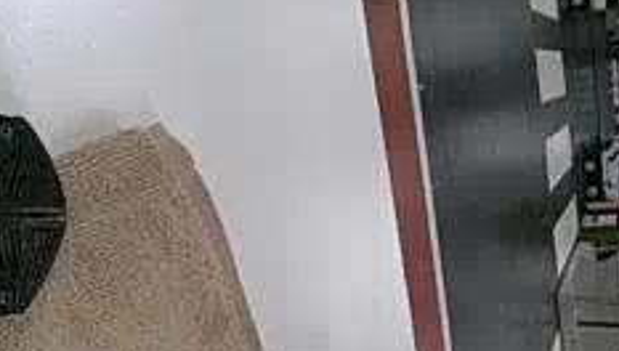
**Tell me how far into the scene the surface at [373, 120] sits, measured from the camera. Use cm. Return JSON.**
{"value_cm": 46.1}

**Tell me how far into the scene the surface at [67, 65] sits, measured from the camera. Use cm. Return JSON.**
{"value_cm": 22.8}

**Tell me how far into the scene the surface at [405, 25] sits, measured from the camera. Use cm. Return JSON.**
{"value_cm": 297.2}

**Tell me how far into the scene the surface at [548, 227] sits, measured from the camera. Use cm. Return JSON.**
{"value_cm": 618.4}

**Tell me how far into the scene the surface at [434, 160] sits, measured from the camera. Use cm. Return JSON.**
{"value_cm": 318.2}

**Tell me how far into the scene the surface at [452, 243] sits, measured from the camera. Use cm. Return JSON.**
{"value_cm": 334.8}

